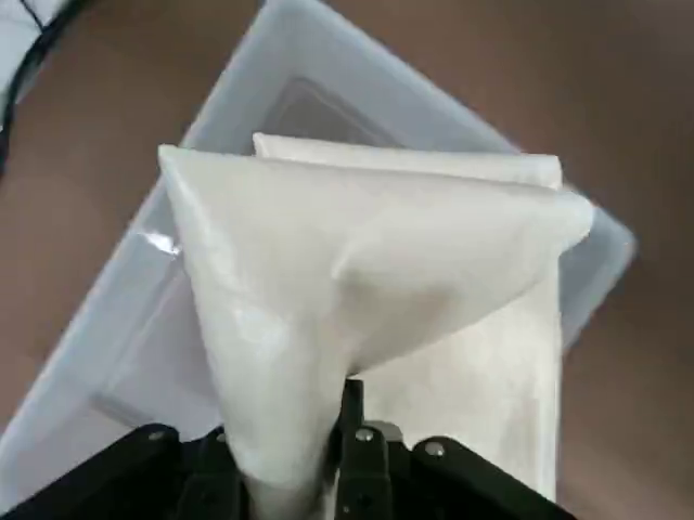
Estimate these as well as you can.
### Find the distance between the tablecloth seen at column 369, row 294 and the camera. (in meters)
About 0.155 m.

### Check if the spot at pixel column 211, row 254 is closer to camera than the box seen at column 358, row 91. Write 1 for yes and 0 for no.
1

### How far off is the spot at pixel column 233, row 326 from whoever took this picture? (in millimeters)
The camera is 118 mm from the spot at pixel column 233, row 326.

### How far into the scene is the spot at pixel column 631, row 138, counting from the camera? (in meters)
The spot at pixel column 631, row 138 sits about 0.331 m away.

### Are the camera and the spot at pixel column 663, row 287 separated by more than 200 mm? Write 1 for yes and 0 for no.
1

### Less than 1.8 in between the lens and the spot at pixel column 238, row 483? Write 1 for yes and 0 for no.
0

